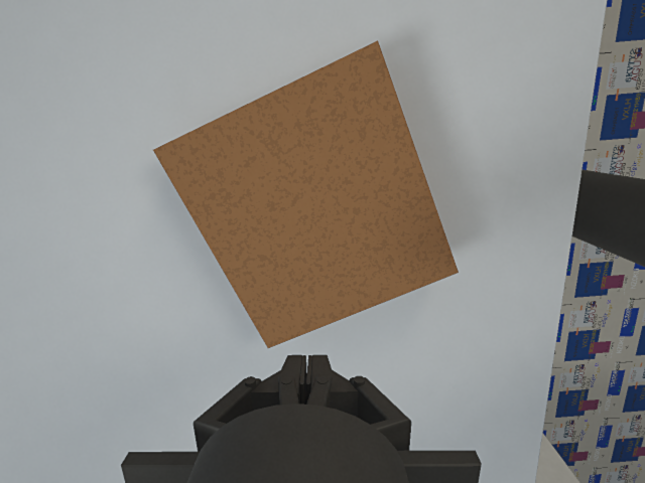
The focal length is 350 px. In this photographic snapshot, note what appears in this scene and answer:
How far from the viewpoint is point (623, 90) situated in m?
1.06

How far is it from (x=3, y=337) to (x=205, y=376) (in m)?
0.18

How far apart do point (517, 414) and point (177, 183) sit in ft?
1.22

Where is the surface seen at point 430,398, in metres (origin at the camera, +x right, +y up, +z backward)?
(0.104, -0.152, -0.337)

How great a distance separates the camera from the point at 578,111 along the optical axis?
25.8 centimetres

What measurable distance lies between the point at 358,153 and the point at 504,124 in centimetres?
12.1

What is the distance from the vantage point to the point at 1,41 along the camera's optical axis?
0.24m

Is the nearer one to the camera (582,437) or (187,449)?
(187,449)

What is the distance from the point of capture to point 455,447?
14.04 inches

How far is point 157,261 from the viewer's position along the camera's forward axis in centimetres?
28.8

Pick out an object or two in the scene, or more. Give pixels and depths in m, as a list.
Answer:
- box [313,198]: 0.234 m

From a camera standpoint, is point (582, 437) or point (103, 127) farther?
point (582, 437)

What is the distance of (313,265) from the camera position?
24.9cm

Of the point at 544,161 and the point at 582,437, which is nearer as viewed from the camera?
the point at 544,161

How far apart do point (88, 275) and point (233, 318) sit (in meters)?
0.12

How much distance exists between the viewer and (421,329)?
0.31 metres

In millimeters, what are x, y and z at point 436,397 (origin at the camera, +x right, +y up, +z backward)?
(110, -151, -337)

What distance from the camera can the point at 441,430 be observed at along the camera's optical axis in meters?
0.35
